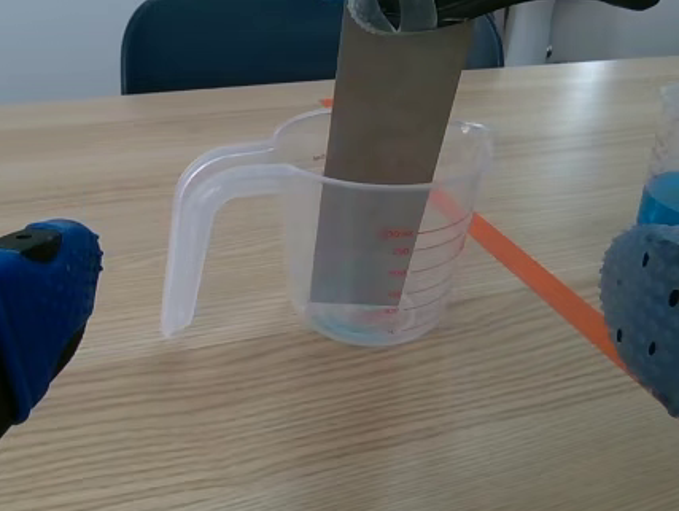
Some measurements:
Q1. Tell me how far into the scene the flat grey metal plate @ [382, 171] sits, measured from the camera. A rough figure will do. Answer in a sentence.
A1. Seen from the camera, the flat grey metal plate @ [382, 171] lies at a depth of 25 centimeters.

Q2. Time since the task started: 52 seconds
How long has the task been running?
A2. 52 seconds

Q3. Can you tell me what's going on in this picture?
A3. A flat grey plate stands in a clear plastic measuring jug on a wooden-looking table, with gripper fingers at the sides and a container of blue liquid at the right edge.

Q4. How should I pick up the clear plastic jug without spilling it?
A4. Hold it by its handle and keep it upright as you lift it.

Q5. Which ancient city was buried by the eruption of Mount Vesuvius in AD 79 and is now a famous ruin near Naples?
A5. Pompeii

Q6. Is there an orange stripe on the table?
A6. Yes, there is.

